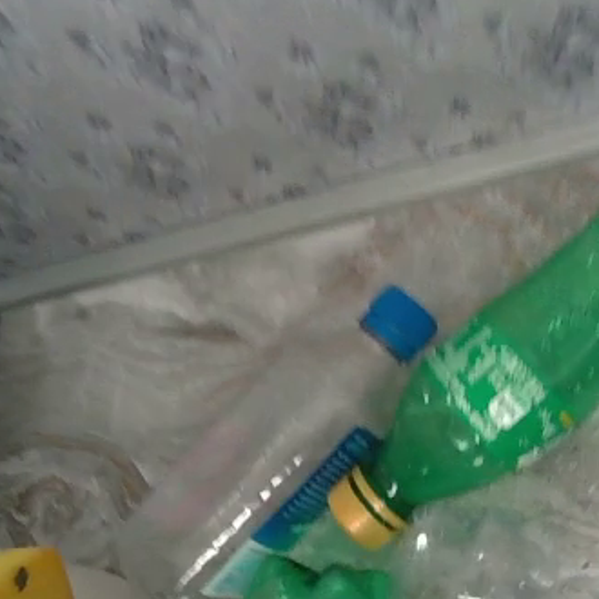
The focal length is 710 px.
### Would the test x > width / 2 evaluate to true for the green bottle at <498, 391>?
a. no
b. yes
b

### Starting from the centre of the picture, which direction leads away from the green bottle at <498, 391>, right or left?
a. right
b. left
b

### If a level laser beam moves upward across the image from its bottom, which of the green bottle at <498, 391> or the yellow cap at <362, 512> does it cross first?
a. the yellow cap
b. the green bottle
a

